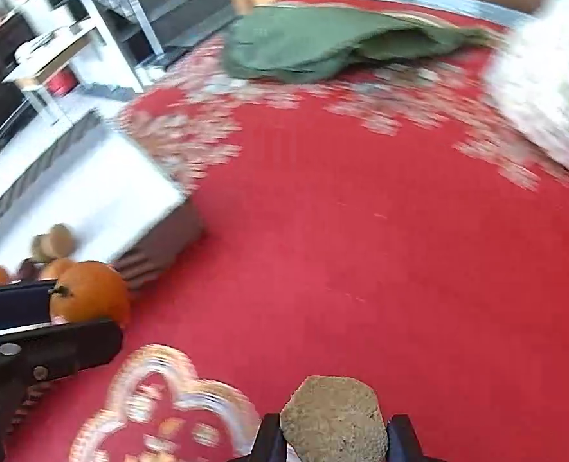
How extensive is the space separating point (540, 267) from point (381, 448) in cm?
15.5

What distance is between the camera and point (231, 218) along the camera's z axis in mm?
267

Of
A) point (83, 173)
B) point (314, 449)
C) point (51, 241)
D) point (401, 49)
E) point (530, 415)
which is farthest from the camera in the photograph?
point (83, 173)

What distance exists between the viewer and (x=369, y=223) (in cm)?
23.5

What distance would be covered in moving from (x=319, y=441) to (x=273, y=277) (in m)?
0.134

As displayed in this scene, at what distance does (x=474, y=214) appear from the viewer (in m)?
0.222

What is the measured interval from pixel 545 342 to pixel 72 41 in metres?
2.452

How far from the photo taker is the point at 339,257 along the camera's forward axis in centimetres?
22.7

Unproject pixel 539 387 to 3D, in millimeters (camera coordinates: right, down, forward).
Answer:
(126, 71, 154)

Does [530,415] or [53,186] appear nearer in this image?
[530,415]

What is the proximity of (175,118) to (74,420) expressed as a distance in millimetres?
279

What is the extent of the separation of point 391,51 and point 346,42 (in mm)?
41

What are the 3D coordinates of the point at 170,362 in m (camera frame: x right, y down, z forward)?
(-0.068, 0.074, 0.215)

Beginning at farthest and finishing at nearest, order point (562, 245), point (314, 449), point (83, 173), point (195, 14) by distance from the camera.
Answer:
point (195, 14) → point (83, 173) → point (562, 245) → point (314, 449)

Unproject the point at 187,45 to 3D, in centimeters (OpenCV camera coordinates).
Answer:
(-53.9, -104.2, 197.0)

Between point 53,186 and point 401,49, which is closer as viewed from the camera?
point 401,49

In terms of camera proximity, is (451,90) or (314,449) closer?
(314,449)

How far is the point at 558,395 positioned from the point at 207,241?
0.228 m

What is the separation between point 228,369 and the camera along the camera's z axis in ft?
0.668

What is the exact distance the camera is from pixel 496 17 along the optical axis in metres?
0.377

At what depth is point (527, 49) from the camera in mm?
211

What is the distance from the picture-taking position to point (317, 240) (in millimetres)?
238

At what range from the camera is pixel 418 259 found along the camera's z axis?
0.213 metres
